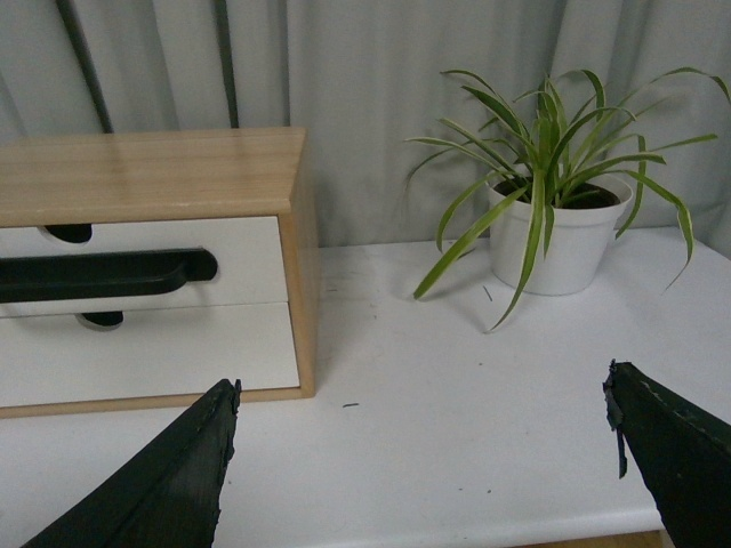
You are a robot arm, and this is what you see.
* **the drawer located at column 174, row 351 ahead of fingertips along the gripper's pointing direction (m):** 0.25
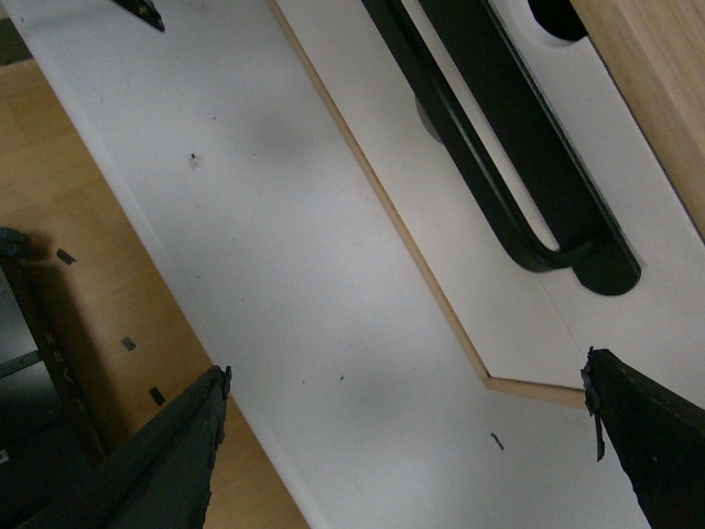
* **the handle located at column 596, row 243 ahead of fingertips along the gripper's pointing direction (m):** 0.07
